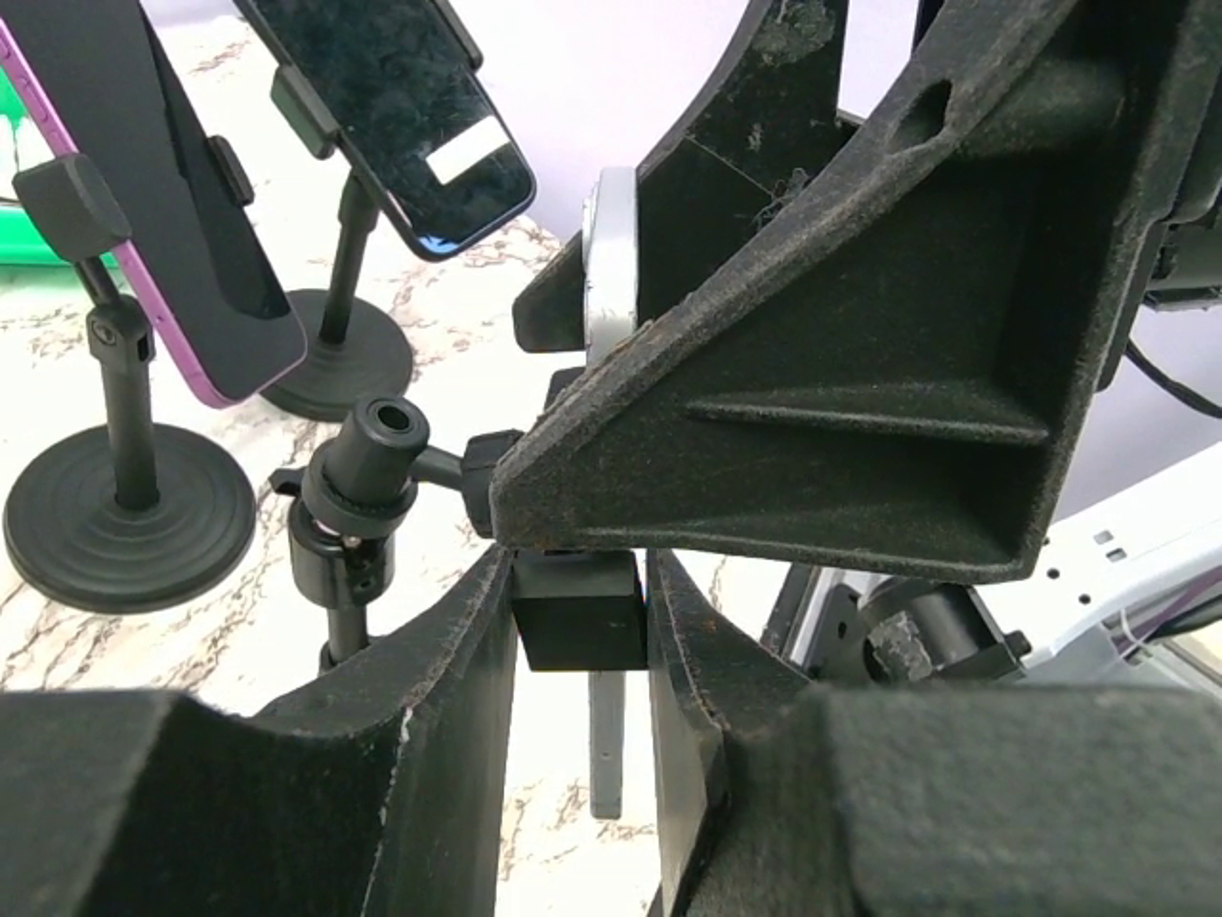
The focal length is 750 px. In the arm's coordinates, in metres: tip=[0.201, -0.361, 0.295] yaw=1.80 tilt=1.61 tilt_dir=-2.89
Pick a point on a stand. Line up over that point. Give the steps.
Stand: pixel (128, 516)
Where the gripper would land: (583, 562)
Offset right in the picture ~ -0.155 m
Offset up in the picture ~ 0.149 m
Picture right, in the arm's axes = (cos(yaw), sin(yaw)) = (cos(1.80), sin(1.80)) = (-0.227, 0.974)
Picture up, in the arm's axes = (-sin(yaw), cos(yaw)) = (-0.974, -0.227)
Move = offset right * picture right + offset up * picture up = -0.155 * (-0.227, 0.974) + 0.149 * (-0.974, -0.227) = (-0.110, -0.185) m
Goal = tip + move = (0.201, -0.361) + (-0.110, -0.185) = (0.091, -0.546) m
Distance to move = sqrt((-0.110)**2 + (-0.185)**2) = 0.215 m
Lined up before the move (within 0.02 m)? 0.215 >= 0.02, so no
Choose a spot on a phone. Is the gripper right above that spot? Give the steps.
Phone: pixel (388, 65)
Where the gripper would land: (583, 562)
Offset right in the picture ~ -0.088 m
Offset up in the picture ~ 0.270 m
Picture right, in the arm's axes = (cos(yaw), sin(yaw)) = (cos(1.80), sin(1.80)) = (-0.227, 0.974)
Picture up, in the arm's axes = (-sin(yaw), cos(yaw)) = (-0.974, -0.227)
Move = offset right * picture right + offset up * picture up = -0.088 * (-0.227, 0.974) + 0.270 * (-0.974, -0.227) = (-0.243, -0.147) m
Goal = tip + move = (0.201, -0.361) + (-0.243, -0.147) = (-0.042, -0.508) m
Distance to move = sqrt((-0.243)**2 + (-0.147)**2) = 0.284 m
Lined up (within 0.02 m)? 0.284 >= 0.02, so no
